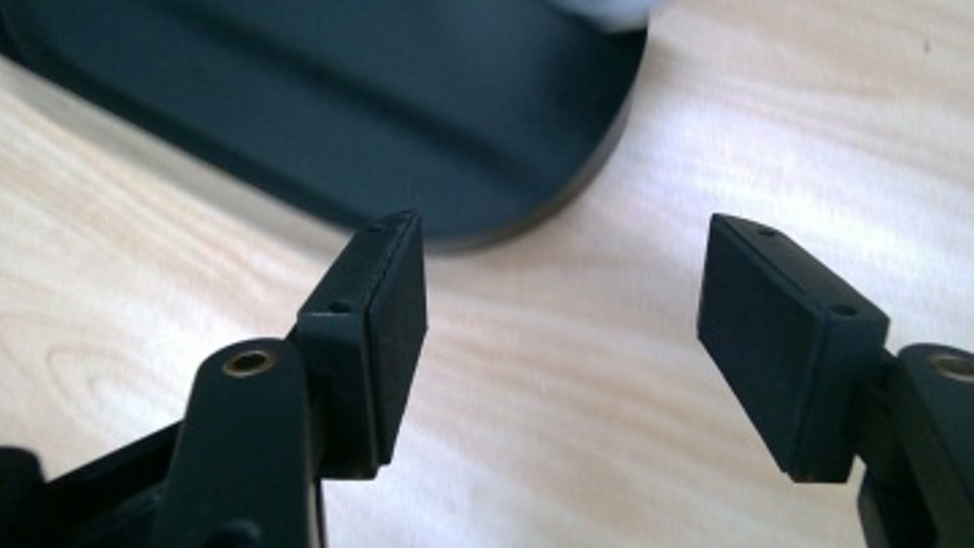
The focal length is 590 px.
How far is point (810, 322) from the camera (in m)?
0.07
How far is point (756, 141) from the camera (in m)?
0.21
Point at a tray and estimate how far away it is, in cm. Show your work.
Pixel: (281, 63)
Endpoints: (58, 82), (632, 82)
Apparent size = 632 - 58 = 574 px
True size ≈ 23.7 cm
Distance = focal length * true size / apparent size = 590 * 23.7 / 574 = 24.4 cm
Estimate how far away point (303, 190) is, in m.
0.22
